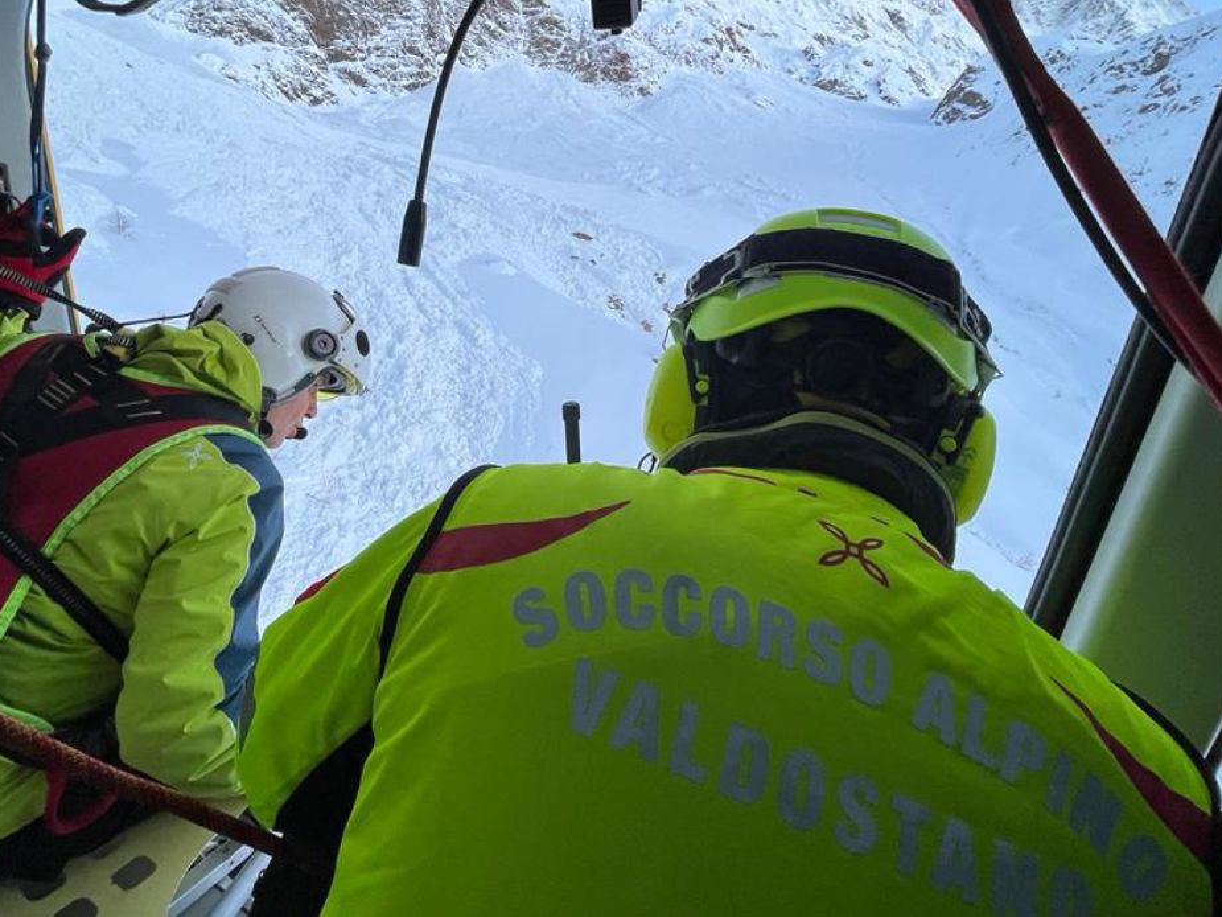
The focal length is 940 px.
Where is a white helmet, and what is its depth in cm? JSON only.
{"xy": [291, 330], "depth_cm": 148.0}
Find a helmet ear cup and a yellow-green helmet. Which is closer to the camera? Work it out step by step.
Helmet ear cup: at (669, 402), depth ~ 87.6 cm
Yellow-green helmet: at (817, 291), depth ~ 74.9 cm
Compare the depths: 74.9 < 87.6
Closer: yellow-green helmet
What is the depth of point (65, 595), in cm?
104.0
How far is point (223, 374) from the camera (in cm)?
112.9
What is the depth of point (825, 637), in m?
0.514
